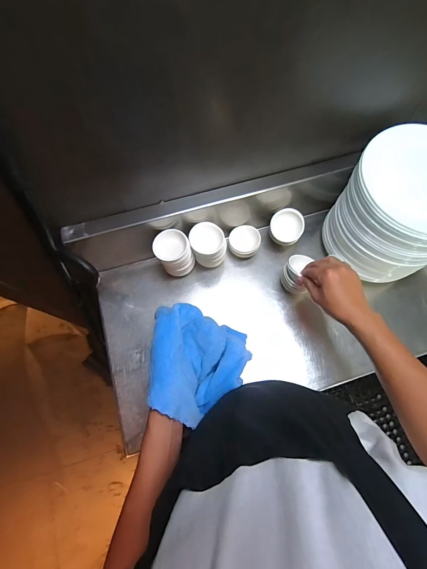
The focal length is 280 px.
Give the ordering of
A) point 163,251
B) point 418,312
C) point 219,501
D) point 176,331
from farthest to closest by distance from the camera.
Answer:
point 418,312, point 163,251, point 176,331, point 219,501

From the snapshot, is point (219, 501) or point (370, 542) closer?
point (370, 542)

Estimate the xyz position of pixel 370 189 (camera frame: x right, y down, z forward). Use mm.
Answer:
(333, -200, 589)

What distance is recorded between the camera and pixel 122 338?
1.991 feet

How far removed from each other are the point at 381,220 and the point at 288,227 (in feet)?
0.609

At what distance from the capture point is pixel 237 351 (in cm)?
49.3

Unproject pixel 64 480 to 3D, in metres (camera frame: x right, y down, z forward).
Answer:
(-0.638, 0.841, 1.194)

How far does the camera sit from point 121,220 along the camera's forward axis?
2.030ft

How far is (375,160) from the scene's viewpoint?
0.576m

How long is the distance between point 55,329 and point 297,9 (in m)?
1.643

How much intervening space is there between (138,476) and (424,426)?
1.311 ft

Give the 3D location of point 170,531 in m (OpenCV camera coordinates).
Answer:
(-0.037, 0.216, 0.244)

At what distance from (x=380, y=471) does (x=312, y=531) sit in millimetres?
77

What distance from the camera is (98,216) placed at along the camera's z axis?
58.7 cm

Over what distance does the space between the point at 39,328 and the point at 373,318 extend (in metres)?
1.576

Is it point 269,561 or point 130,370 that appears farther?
point 130,370

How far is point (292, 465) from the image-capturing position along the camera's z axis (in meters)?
0.266

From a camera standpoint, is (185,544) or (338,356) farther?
(338,356)

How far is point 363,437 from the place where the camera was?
1.041ft

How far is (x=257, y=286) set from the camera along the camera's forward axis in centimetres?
69.9

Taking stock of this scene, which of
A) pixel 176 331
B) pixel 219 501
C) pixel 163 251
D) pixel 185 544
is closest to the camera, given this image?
pixel 185 544

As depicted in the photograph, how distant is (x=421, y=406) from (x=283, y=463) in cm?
24.7

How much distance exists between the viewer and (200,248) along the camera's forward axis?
1.894 feet
